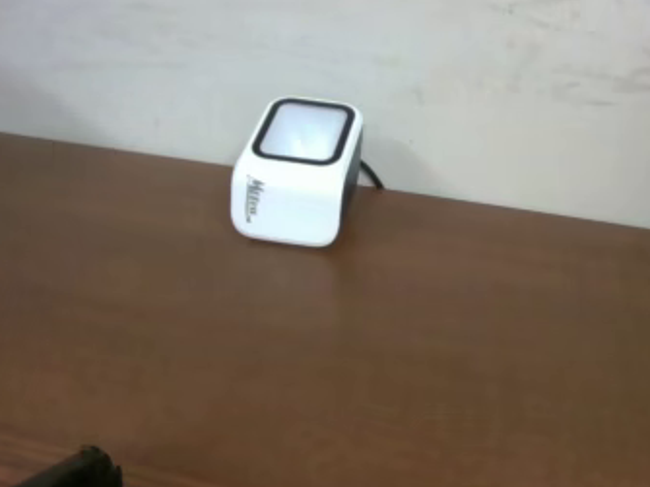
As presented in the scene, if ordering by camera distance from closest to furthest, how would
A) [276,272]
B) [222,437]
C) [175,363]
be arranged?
[222,437]
[175,363]
[276,272]

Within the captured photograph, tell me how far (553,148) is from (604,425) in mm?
309

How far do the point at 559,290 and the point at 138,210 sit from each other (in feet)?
1.194

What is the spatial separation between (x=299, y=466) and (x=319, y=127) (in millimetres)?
312

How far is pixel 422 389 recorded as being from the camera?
371 millimetres

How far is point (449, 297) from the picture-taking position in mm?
460

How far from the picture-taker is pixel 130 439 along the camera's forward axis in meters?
0.337

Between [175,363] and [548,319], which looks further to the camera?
[548,319]

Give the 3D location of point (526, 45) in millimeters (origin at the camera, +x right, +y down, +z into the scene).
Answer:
(179, -176, 541)

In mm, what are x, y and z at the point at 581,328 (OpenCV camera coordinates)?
(182, 61, 426)

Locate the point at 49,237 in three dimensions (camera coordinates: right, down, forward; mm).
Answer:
(-212, -4, 529)

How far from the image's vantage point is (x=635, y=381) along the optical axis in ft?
1.235

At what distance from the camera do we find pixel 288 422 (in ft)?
1.140

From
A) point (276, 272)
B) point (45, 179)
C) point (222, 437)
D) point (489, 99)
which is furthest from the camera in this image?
point (45, 179)

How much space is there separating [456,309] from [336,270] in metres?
0.100

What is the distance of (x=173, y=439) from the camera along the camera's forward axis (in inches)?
13.27

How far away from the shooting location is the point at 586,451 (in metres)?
0.325

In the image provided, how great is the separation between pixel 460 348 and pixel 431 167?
0.842 ft

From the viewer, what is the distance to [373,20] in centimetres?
57.3

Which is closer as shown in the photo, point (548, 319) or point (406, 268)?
point (548, 319)

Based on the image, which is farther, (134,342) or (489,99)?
(489,99)

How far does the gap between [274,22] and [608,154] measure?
33.5cm

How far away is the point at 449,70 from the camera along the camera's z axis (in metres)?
0.572
